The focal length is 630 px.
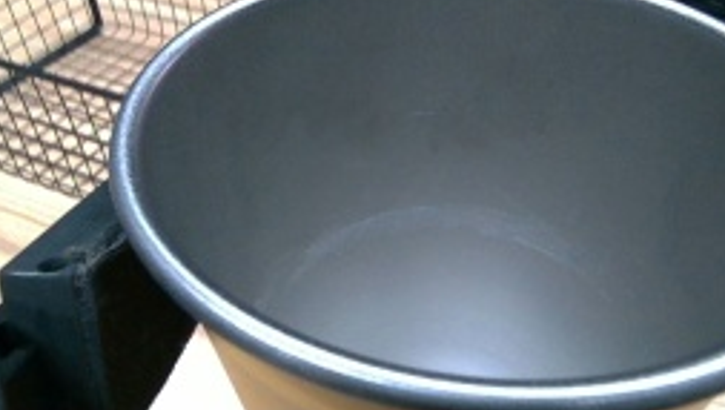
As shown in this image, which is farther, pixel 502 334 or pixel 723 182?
pixel 502 334

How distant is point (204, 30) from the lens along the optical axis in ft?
0.271

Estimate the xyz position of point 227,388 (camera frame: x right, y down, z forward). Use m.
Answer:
(-0.049, 0.067, 0.238)

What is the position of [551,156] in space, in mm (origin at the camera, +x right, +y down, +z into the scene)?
(35, -9, 113)

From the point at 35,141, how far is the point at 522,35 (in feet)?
1.056

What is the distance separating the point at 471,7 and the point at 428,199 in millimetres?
41

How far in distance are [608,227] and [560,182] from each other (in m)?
0.012

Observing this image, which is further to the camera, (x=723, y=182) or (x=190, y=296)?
(x=723, y=182)

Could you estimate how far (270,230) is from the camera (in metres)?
0.104

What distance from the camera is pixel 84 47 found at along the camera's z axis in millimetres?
422

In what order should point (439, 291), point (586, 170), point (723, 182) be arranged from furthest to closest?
1. point (439, 291)
2. point (586, 170)
3. point (723, 182)

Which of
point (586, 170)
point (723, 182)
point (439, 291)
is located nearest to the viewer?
point (723, 182)

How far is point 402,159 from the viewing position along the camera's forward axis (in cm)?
12.1

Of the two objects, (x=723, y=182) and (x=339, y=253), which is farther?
(x=339, y=253)

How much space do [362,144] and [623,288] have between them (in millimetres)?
52

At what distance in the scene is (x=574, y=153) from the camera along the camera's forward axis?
10.9 centimetres

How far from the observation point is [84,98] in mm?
383

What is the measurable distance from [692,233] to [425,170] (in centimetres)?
5.1

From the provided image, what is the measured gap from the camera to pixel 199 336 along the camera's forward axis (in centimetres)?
25.6

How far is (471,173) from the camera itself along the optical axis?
12.3 cm

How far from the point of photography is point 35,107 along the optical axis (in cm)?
37.5

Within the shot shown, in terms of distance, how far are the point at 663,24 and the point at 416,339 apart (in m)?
0.075

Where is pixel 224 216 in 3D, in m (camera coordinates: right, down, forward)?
(-0.020, 0.002, 0.093)
